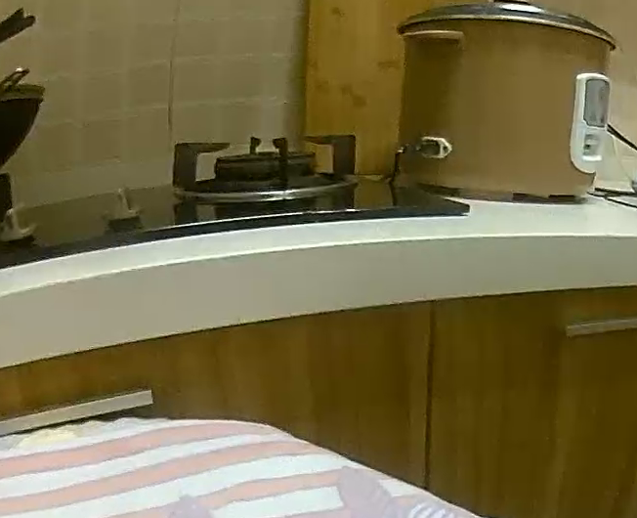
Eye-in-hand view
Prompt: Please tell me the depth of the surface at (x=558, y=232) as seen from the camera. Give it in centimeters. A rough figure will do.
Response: Roughly 49 cm from the viewpoint.

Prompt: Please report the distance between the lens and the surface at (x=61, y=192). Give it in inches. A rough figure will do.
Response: Maybe 36 in.

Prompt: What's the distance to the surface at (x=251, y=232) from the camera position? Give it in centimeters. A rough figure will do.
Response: 48 cm, roughly.

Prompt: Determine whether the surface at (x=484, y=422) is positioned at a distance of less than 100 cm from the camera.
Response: yep

